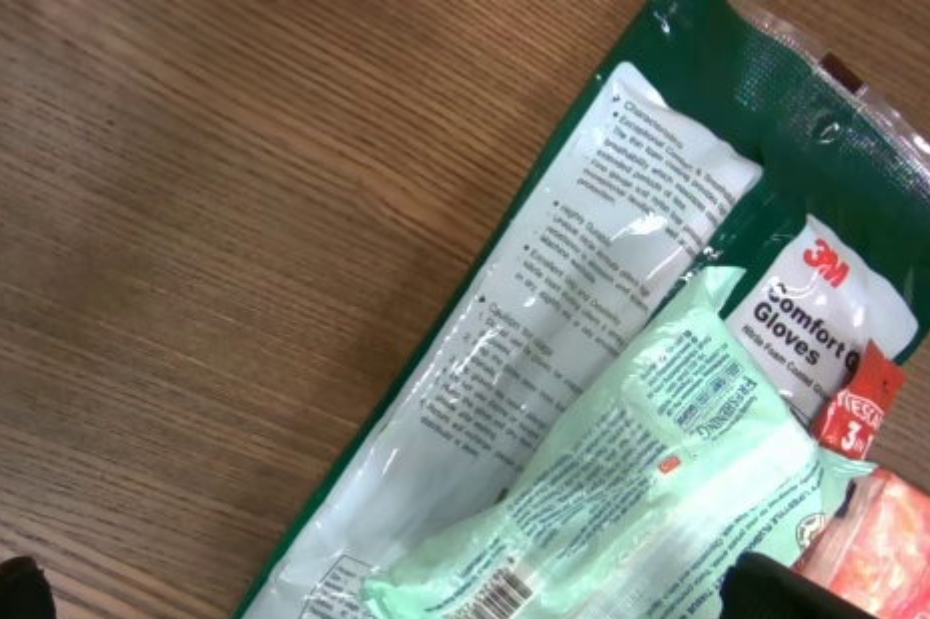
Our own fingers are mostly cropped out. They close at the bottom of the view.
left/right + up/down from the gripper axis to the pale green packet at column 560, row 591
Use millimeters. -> Right 43 mm; down 51 mm.
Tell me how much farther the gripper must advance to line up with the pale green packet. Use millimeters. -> 51 mm.
